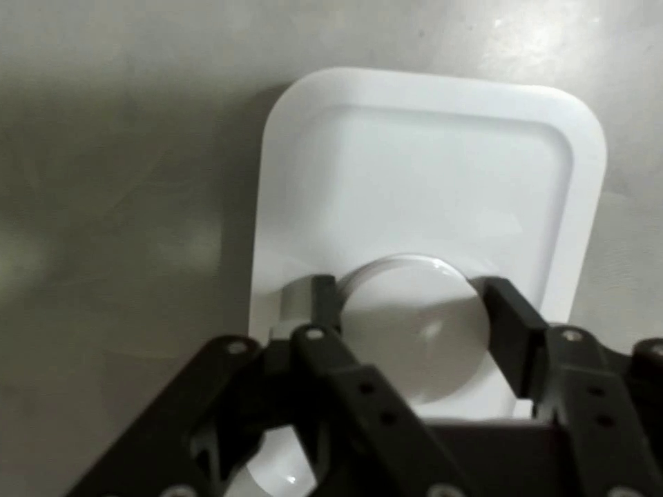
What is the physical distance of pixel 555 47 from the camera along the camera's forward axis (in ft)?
0.600

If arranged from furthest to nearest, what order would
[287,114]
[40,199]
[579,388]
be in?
[40,199] > [287,114] > [579,388]

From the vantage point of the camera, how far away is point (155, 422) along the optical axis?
0.301 ft

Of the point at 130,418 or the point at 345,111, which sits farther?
the point at 130,418

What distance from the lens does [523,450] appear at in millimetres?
90

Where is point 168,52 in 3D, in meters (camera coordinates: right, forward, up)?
(-0.057, 0.177, 0.069)

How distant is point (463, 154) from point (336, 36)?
0.199 feet

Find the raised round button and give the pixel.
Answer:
(416,335)

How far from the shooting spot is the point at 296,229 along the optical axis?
7.01 inches

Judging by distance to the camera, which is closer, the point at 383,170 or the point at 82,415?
the point at 383,170

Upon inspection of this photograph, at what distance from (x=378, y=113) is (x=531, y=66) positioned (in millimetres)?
61

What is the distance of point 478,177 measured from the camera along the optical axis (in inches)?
7.02

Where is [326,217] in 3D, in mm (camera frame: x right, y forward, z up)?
(-2, 178, 11)

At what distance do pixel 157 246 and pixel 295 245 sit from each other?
58 millimetres

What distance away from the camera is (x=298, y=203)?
0.177 m

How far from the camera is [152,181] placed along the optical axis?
0.190m

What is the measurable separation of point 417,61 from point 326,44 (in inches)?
1.30

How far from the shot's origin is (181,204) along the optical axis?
0.193m
